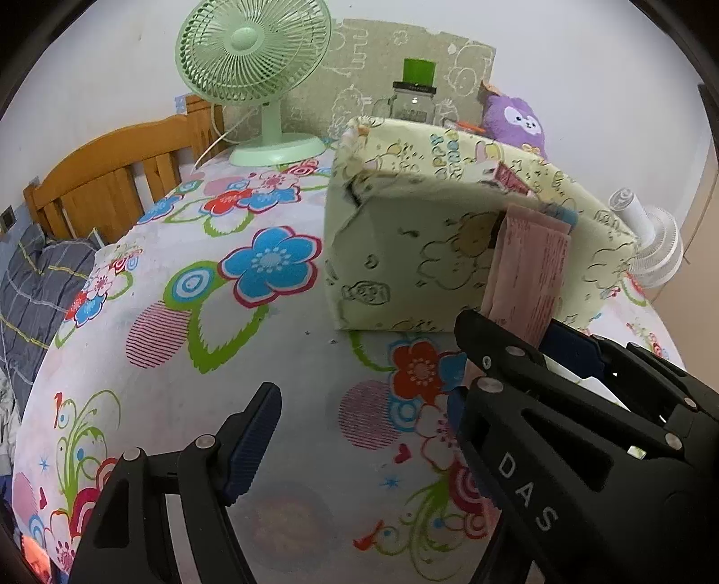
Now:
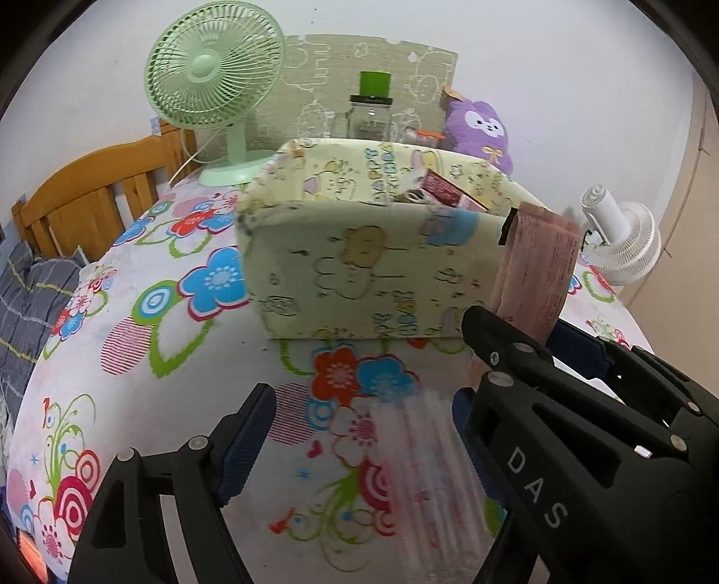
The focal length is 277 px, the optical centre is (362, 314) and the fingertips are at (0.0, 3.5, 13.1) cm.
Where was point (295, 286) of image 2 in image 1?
[394, 272]
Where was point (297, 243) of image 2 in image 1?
[409, 222]
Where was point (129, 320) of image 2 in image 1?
[160, 304]
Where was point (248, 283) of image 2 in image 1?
[334, 264]
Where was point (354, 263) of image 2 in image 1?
[462, 251]
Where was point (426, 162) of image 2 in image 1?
[489, 154]
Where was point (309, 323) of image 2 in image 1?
[395, 313]
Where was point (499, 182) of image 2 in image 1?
[560, 181]
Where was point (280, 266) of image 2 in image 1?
[382, 247]
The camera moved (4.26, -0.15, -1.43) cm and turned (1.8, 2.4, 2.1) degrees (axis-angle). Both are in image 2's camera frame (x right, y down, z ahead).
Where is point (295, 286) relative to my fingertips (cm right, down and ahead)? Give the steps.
Match in image 1: (394, 272)
Lens distortion: small
With the camera's turn undone = (394, 272) rotated by (-1.8, -2.4, -2.1) degrees = (381, 280)
Parallax in x = 381 - 295 = 86 px
Pixels from centre = 381 - 362 = 19 px
Depth = (focal length · move right - pixels from centre · move ahead) / parallax = (277 · 4.26 - 19 · (-1.43)) / 86 = (1180.02 - (-27.17)) / 86 = 1207.19 / 86 = 14.0 cm
Right of the camera = (x - centre x) · depth / focal length = (295 - 362) · 14.0 / 277 = -3.4 cm
Down from the camera = (y - centre y) · depth / focal length = (286 - 314) · 14.0 / 277 = -1.4 cm
From the fingertips = (right, down, depth) - fingertips = (-3.4, -1.4, 14.0) - (0.0, 3.5, 13.1) = (-3.4, -4.9, 0.9) cm
If I closed now, would that point be between the fingertips? no
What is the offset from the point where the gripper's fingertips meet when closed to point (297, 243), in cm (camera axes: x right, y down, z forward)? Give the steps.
Match in image 1: (409, 222)
Lens distortion: small
With the camera's turn undone = (409, 222) rotated by (-1.8, -2.4, -2.1) degrees = (394, 231)
Parallax in x = 394 - 297 = 97 px
Pixels from centre = 394 - 362 = 32 px
Depth = (focal length · move right - pixels from centre · move ahead) / parallax = (277 · 4.26 - 32 · (-1.43)) / 97 = (1180.02 - (-45.76)) / 97 = 1225.78 / 97 = 12.6 cm
Right of the camera ≈ -3.1 cm
Down from the camera ≈ -3.4 cm
From the fingertips = (right, down, depth) - fingertips = (-3.1, -3.4, 12.6) - (0.0, 3.5, 13.1) = (-3.1, -6.9, -0.5) cm
If I closed now, would that point be between the fingertips? no
